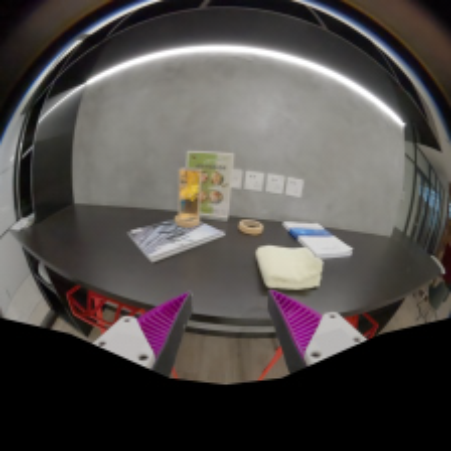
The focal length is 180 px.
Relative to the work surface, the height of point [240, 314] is 0.0 cm.
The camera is 29.6 cm above the work surface.
